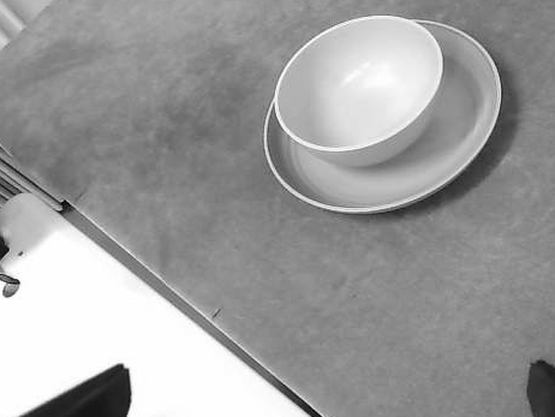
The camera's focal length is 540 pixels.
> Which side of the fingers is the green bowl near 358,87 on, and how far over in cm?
Right by 2.6 centimeters
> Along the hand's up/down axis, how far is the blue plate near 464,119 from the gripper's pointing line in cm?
Up by 1.2 centimeters
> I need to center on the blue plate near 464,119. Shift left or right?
Right
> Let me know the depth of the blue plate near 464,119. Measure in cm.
43.6 centimeters
